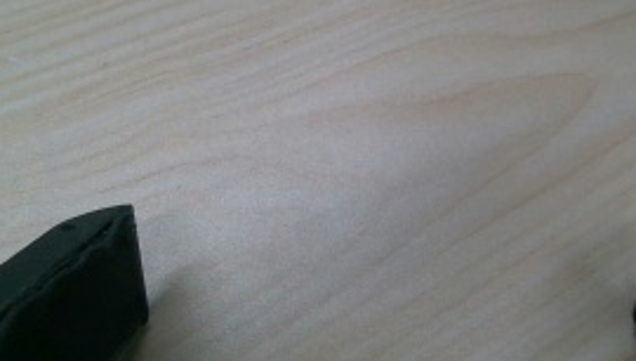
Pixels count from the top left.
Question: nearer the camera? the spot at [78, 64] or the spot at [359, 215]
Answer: The spot at [359, 215]

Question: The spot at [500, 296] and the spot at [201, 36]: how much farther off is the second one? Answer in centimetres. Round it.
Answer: 3cm

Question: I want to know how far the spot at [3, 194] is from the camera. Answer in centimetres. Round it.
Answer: 11cm

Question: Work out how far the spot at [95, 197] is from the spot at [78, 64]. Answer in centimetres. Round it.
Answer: 4cm

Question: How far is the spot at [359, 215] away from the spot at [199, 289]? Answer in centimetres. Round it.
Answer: 4cm

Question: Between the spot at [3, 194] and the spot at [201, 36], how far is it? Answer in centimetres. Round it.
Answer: 6cm

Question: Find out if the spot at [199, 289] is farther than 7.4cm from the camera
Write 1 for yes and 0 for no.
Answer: 1

